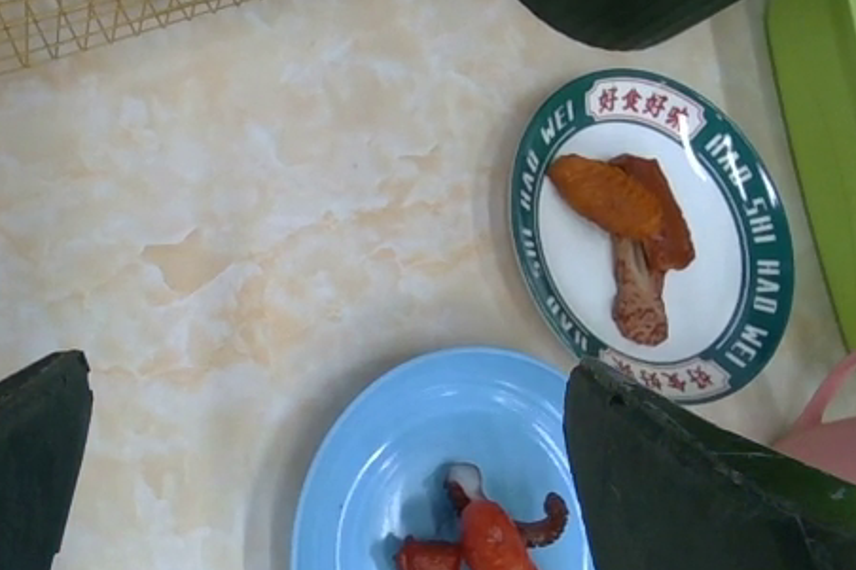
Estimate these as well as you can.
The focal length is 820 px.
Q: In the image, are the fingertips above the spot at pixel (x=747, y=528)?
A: Yes.
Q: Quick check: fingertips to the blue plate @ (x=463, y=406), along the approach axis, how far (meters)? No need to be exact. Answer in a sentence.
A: Measured along the approach axis, the fingertips are short of the blue plate @ (x=463, y=406) by 0.14m.
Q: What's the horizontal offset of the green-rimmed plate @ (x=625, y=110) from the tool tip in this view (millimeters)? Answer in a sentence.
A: The side offset from the fingertips to the green-rimmed plate @ (x=625, y=110) works out to 186mm right.
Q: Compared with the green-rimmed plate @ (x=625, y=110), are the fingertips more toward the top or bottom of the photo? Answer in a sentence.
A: The fingertips are nearer the bottom of the photo than the green-rimmed plate @ (x=625, y=110).
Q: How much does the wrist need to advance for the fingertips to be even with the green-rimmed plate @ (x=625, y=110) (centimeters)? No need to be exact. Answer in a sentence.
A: Only counting the approach direction, the green-rimmed plate @ (x=625, y=110) is forward of the fingertip plane by 31cm.
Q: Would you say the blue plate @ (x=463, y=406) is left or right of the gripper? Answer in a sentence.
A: The lateral correction needed for the blue plate @ (x=463, y=406) is to the right.
